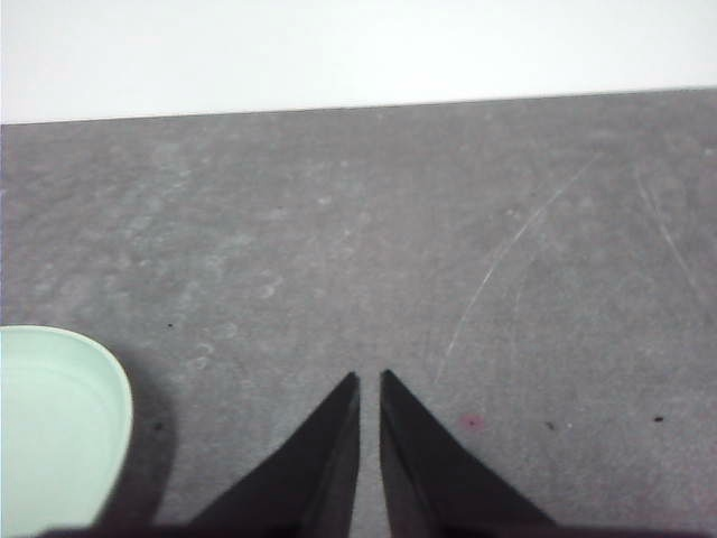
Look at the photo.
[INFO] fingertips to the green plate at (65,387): 23.0 centimetres
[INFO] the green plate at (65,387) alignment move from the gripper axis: left 16.6 centimetres, down 9.0 centimetres
